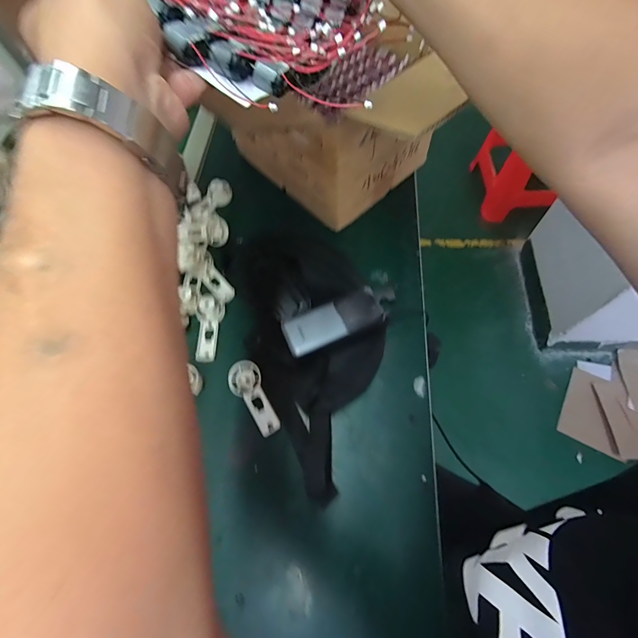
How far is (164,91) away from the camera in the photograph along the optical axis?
0.174 meters

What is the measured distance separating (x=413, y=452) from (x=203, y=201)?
0.509 meters

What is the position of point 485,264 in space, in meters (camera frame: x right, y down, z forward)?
(0.713, -0.230, 1.369)

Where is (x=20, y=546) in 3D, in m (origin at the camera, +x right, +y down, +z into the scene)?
(-0.080, 0.062, 0.092)

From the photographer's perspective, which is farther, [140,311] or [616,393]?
[616,393]

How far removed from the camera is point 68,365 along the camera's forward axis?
11.1 centimetres

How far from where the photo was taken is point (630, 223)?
0.673ft

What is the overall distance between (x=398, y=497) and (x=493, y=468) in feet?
2.852

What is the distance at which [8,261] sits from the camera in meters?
0.117

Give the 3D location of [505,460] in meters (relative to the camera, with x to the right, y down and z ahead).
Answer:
(0.619, 0.469, 1.052)

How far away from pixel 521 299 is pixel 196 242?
126.9cm

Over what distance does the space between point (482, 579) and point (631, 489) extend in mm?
151

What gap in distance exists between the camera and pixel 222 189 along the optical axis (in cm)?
57.7

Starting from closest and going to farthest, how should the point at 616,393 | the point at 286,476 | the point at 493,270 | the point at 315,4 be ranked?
the point at 315,4 → the point at 286,476 → the point at 616,393 → the point at 493,270

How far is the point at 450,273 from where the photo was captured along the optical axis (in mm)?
1375

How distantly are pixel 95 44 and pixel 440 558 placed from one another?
0.479 metres

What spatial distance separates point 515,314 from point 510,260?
0.248 metres

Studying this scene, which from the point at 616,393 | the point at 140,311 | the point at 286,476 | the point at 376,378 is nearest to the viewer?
the point at 140,311

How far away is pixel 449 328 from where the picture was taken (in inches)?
50.64

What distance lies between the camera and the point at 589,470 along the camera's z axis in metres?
0.996

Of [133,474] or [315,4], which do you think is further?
[315,4]

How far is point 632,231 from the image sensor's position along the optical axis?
0.676 feet

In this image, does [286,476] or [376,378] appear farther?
[376,378]
